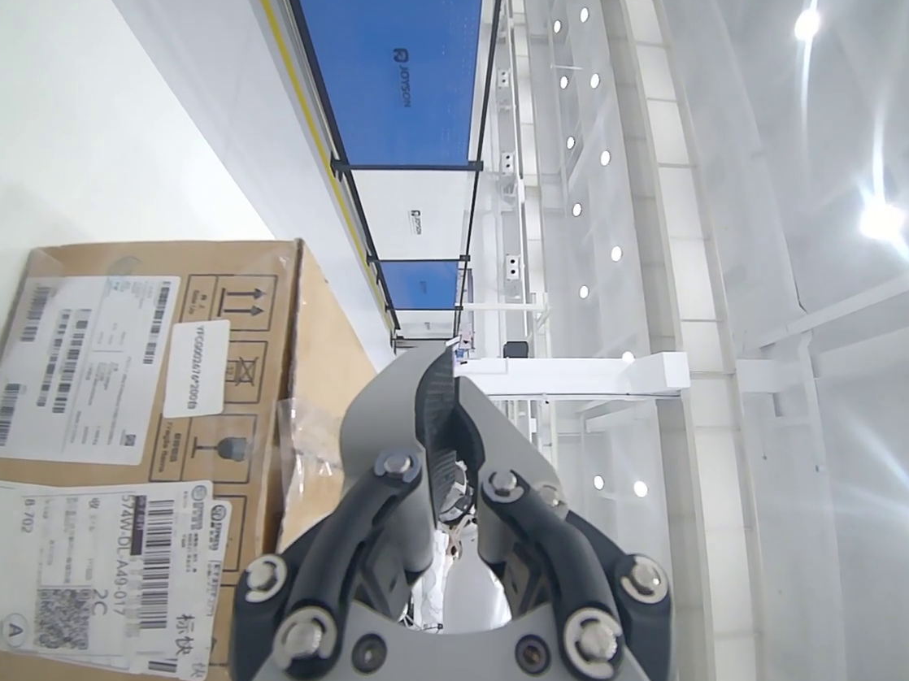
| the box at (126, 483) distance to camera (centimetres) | 16.9 |
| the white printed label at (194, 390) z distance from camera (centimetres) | 18.2 |
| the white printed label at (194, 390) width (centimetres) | 2.9 |
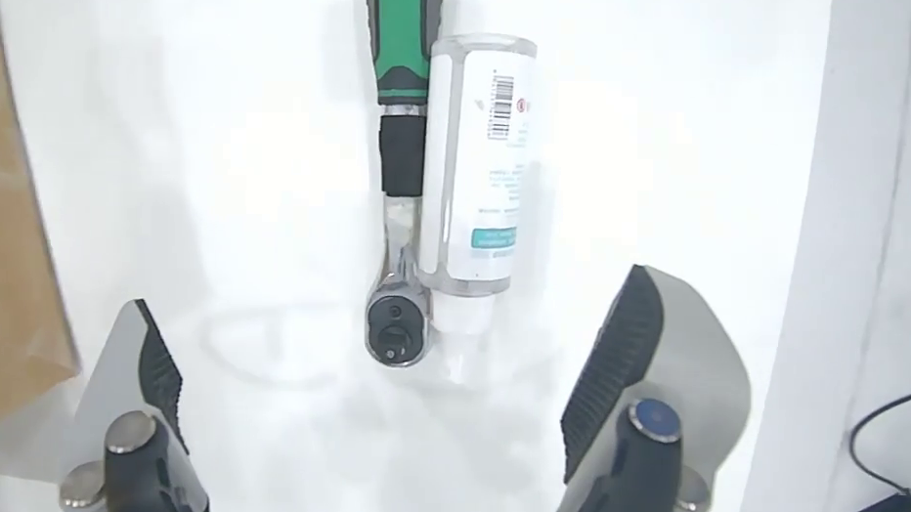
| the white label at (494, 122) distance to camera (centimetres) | 16.4 |
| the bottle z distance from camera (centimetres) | 16.0 |
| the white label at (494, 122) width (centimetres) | 2.7 |
